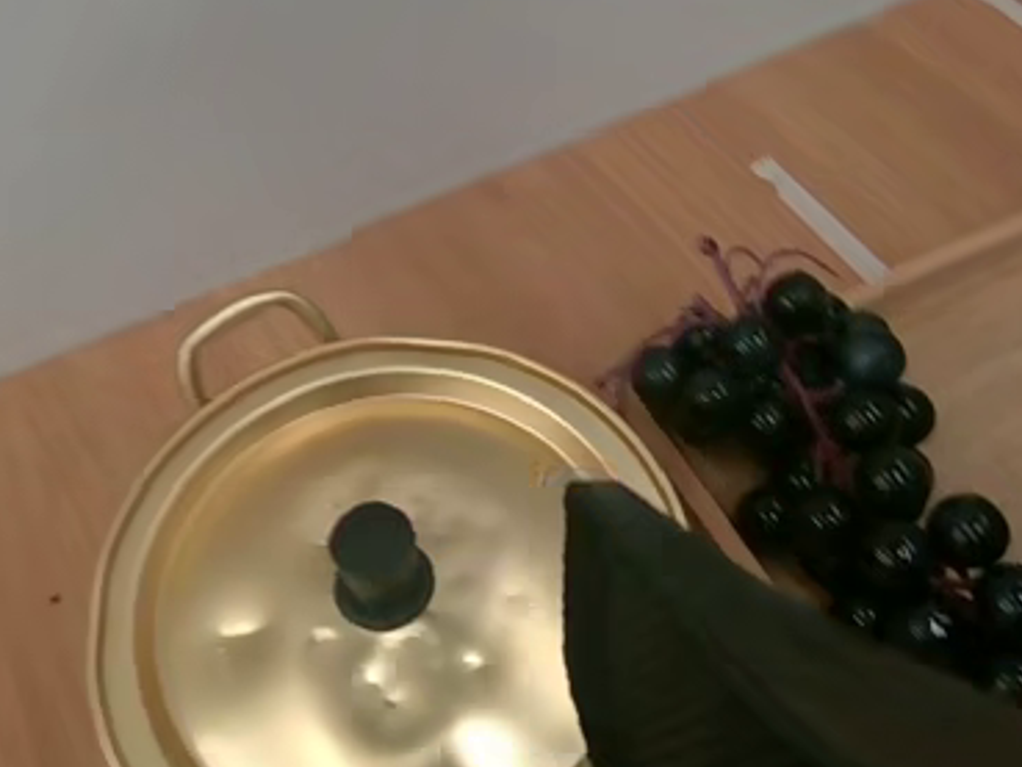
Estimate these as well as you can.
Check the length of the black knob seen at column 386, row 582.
3 centimetres
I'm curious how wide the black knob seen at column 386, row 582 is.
2 centimetres
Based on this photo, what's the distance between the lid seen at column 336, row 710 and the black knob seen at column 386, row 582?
4 centimetres
